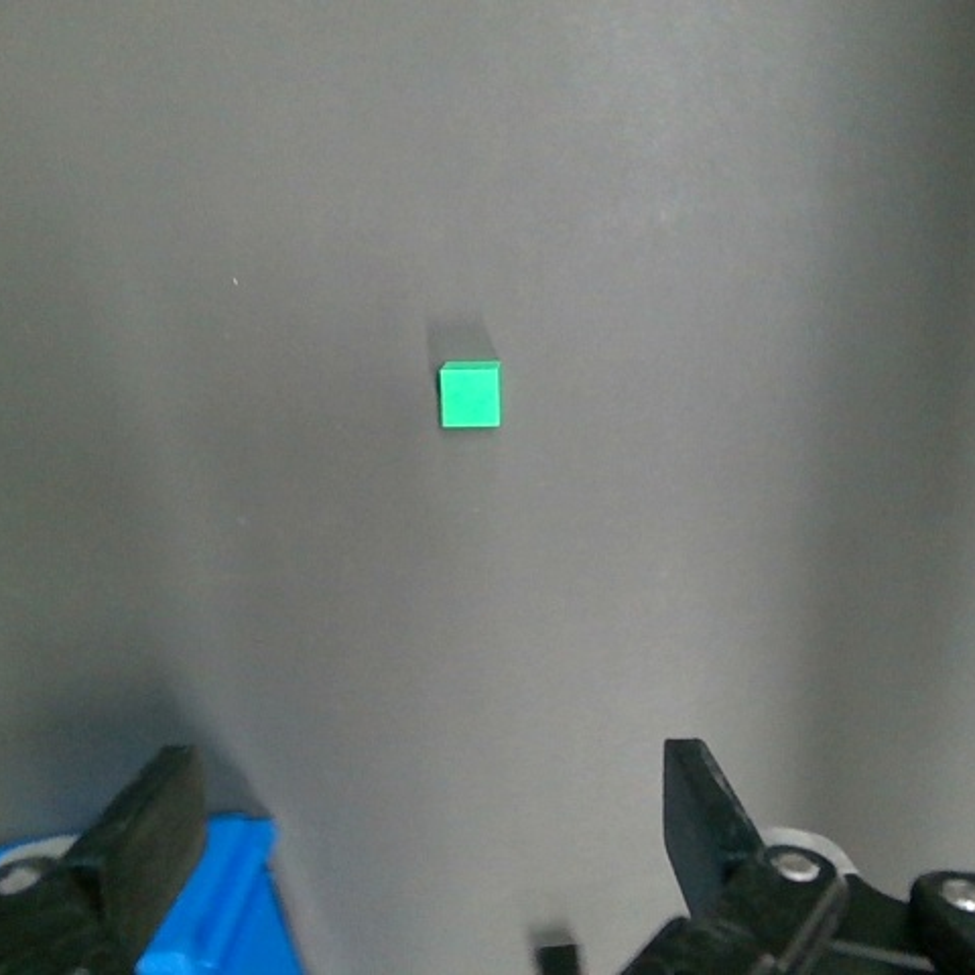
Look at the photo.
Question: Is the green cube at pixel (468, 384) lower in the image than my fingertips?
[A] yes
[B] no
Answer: [B] no

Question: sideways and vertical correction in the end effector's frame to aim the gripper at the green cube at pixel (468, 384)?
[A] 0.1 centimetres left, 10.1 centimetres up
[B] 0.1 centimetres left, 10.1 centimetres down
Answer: [A] 0.1 centimetres left, 10.1 centimetres up

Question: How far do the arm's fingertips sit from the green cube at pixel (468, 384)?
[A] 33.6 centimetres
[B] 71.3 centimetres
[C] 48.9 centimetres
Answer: [A] 33.6 centimetres

